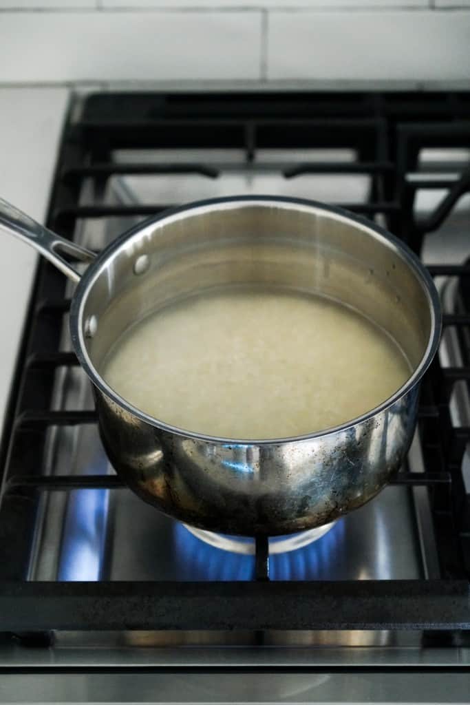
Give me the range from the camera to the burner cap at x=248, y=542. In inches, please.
32.1 inches.
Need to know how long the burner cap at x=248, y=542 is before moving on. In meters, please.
0.081 meters.
